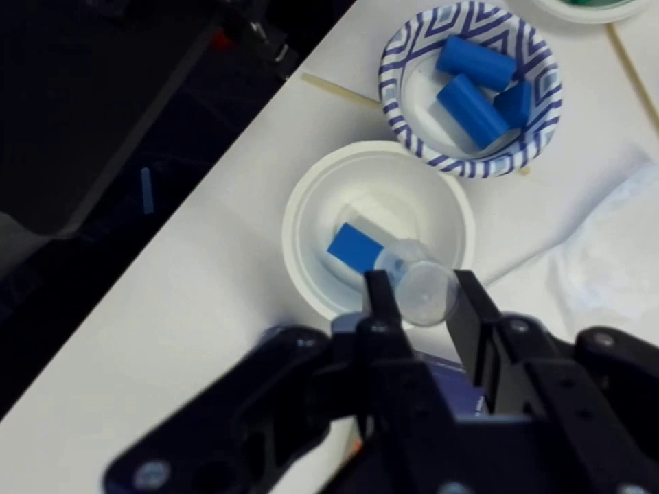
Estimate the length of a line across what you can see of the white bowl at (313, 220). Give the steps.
Physical size ~ 15.4 cm
Opposite edges: (283, 258), (456, 181)
Apparent size = sqrt((456 - 283)**2 + (258 - 181)**2) = 189 px
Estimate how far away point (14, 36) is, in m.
0.334
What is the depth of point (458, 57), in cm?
42.2
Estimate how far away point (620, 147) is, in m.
0.449
